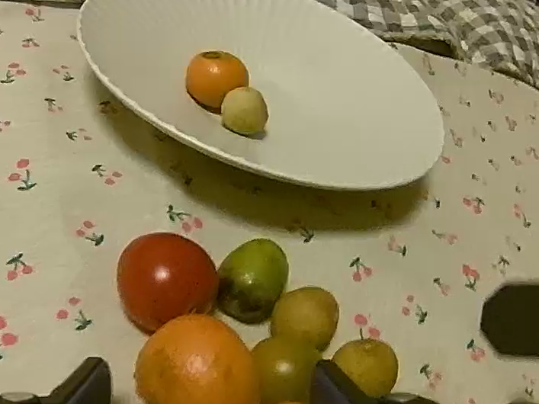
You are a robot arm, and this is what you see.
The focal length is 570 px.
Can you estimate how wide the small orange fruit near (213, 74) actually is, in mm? about 33mm
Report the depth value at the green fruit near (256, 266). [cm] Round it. about 22cm
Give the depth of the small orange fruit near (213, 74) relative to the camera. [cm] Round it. about 30cm
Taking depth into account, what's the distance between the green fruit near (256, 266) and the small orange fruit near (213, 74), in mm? about 125mm
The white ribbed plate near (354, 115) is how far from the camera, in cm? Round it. about 33cm
